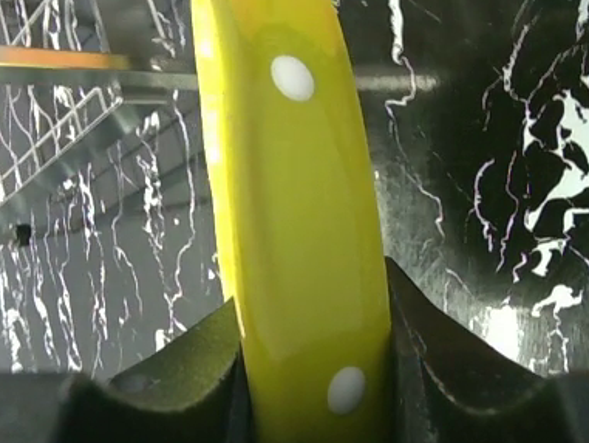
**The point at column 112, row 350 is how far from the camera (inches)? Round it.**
21 inches

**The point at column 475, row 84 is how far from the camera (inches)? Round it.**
10 inches

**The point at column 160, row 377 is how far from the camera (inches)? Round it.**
3 inches

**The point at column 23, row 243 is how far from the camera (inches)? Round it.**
25 inches

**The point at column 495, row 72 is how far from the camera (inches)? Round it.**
10 inches

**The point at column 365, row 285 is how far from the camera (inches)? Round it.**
4 inches

